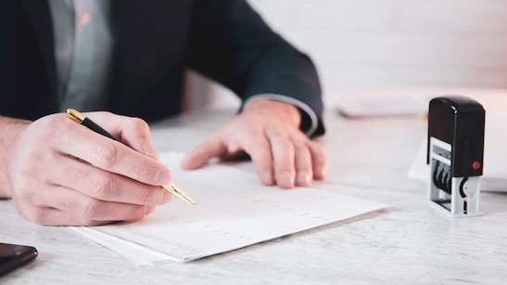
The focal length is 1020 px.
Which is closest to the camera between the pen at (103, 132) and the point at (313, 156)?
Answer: the pen at (103, 132)
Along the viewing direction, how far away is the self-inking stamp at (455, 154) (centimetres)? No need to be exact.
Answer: 80 centimetres
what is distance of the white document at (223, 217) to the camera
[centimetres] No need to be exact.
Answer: 81 centimetres
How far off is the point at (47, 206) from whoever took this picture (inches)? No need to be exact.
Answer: 31 inches
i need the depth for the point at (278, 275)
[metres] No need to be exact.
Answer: 0.70 metres
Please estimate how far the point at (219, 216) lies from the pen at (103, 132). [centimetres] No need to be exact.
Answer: 11 centimetres
